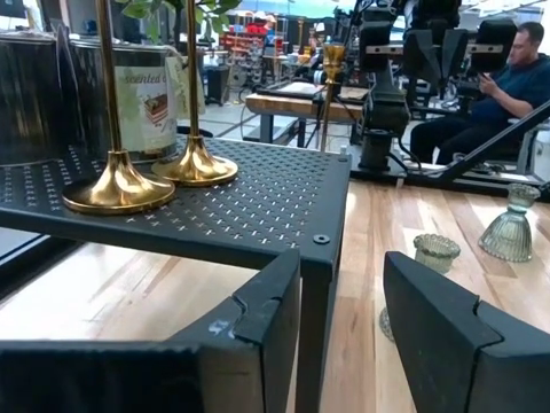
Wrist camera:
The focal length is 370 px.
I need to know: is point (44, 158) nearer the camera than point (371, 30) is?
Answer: Yes.
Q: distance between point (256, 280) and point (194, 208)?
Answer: 19cm.
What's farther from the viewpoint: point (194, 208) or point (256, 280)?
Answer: Point (194, 208).
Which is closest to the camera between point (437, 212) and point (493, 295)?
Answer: Point (493, 295).
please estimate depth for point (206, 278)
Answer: 48cm.
